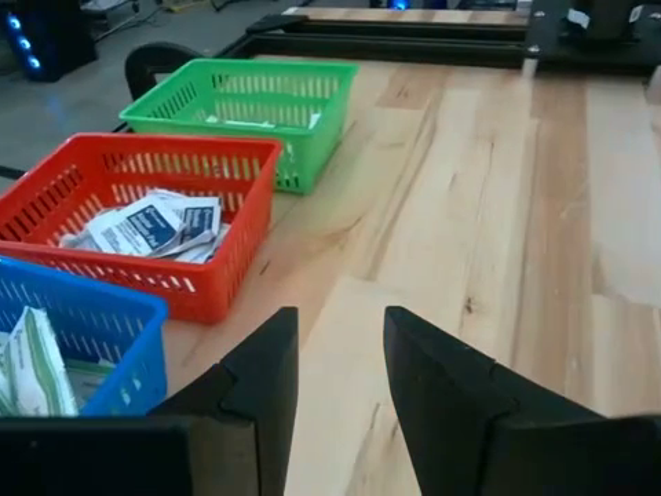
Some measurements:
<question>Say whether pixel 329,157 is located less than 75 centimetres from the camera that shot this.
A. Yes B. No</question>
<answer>A</answer>
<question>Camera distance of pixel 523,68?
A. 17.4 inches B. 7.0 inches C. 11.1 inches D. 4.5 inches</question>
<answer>A</answer>
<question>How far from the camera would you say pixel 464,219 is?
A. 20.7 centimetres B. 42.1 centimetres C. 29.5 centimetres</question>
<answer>C</answer>
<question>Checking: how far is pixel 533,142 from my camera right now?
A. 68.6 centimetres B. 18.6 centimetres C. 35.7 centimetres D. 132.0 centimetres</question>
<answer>C</answer>
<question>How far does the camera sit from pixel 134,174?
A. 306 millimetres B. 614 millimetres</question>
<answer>A</answer>
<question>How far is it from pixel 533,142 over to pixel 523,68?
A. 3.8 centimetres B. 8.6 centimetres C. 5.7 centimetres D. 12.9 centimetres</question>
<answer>D</answer>
